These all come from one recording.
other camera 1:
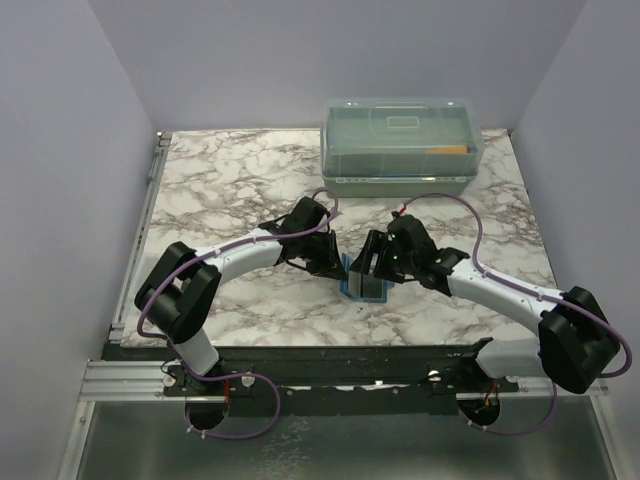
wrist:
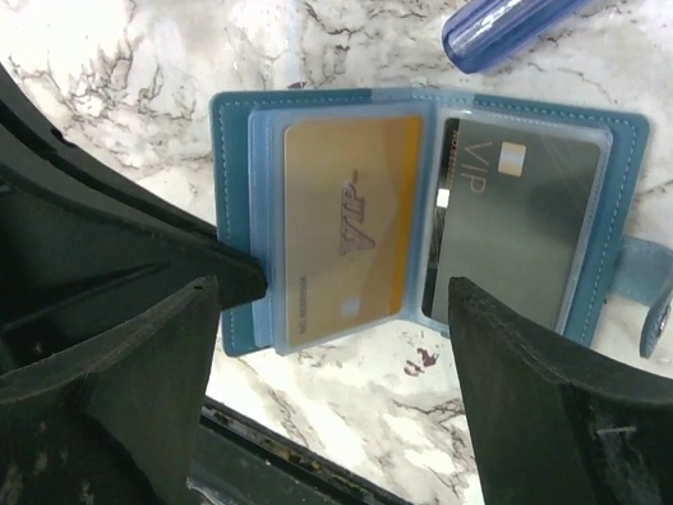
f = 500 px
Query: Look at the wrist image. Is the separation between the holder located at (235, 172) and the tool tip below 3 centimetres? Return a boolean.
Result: false
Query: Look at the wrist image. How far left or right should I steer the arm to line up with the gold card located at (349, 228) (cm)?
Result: 0.5 centimetres to the right
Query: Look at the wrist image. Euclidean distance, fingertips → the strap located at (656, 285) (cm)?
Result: 11.0 centimetres
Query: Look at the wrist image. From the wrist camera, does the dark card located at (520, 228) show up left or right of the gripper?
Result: right
